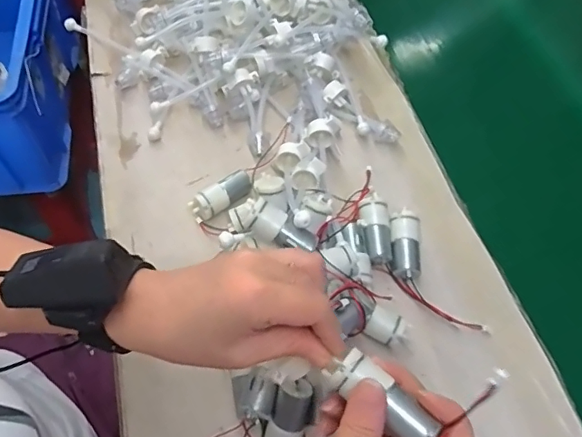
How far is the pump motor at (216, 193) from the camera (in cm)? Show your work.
Edge pixels: (192, 213), (251, 178)
Real size ≈ 6.7 cm
Size in the image = √((251 − 192)² + (213 − 178)²) = 69 px
Focal length ≈ 500 px
Distance = focal length × real size / size in the image = 500 × 6.7 / 69 = 48.6 cm
